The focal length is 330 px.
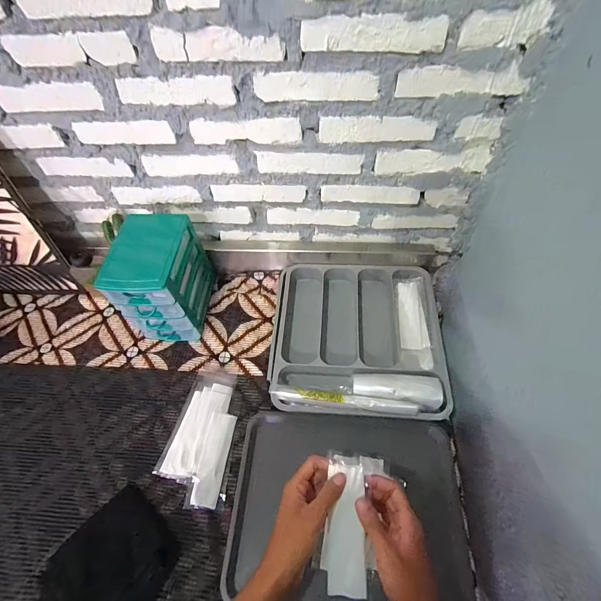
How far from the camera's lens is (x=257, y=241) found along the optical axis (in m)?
0.812

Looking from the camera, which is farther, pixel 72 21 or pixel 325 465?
pixel 72 21

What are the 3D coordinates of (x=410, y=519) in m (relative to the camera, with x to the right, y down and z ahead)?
(0.122, 0.242, 0.370)

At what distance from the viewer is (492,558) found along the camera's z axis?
60.4 centimetres

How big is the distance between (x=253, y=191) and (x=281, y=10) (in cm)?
30.3

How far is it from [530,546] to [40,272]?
1.139m

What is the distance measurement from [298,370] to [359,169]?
15.83 inches

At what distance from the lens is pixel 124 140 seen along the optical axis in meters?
0.619

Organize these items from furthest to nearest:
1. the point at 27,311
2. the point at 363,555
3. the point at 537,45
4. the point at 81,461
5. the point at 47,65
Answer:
the point at 27,311
the point at 81,461
the point at 47,65
the point at 537,45
the point at 363,555

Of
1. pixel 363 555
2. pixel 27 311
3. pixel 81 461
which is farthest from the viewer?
pixel 27 311

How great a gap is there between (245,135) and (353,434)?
577mm

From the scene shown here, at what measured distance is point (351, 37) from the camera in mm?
458

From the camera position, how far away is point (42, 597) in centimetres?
51.7

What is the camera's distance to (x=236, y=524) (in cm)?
54.3

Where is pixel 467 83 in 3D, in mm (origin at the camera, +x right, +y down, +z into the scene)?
(245, -320, 491)

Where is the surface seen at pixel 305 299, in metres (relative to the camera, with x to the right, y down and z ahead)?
(0.011, -0.002, 0.801)

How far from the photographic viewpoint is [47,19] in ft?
1.555

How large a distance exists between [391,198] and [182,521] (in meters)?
0.696

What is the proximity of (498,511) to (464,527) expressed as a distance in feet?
0.384

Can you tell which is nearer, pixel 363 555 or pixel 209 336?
pixel 363 555

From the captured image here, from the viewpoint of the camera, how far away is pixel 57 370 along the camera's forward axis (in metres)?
0.757

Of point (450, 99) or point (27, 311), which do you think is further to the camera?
point (27, 311)

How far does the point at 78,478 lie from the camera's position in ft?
2.025
